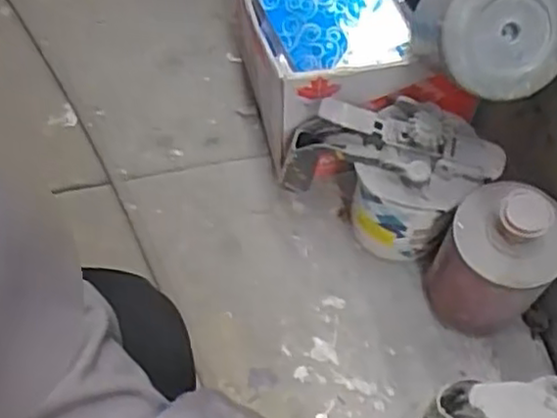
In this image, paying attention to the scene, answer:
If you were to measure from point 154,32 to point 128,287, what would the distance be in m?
0.651

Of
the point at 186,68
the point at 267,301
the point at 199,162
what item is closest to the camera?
the point at 267,301

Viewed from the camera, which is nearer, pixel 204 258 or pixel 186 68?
pixel 204 258

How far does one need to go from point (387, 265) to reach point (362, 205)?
98 mm

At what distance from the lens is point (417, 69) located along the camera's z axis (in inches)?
26.30

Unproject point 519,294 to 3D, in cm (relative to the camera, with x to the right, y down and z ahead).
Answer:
(21.1, 7.5, 64.1)

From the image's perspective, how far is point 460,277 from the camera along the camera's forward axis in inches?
25.94

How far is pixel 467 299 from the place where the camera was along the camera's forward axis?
67.1 cm

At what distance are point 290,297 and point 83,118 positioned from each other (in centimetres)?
34.6

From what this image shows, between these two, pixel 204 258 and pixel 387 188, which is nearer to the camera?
pixel 387 188

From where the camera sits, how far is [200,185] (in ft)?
2.733

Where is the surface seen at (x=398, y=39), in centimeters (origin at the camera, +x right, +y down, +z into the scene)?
(12.8, -18.0, 78.0)

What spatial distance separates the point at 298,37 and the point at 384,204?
217 mm

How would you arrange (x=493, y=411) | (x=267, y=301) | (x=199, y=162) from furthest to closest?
(x=199, y=162)
(x=267, y=301)
(x=493, y=411)

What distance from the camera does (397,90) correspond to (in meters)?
0.695

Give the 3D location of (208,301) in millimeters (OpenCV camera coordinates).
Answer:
(-76, 101, 769)

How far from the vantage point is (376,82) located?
0.689 metres

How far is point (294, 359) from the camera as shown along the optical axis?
2.405 ft

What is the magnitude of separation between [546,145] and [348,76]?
18.9 cm

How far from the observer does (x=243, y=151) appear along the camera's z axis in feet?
2.773

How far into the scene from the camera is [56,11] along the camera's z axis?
1.023 m

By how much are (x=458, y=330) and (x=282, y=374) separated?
0.616ft

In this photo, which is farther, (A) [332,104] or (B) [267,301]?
(B) [267,301]
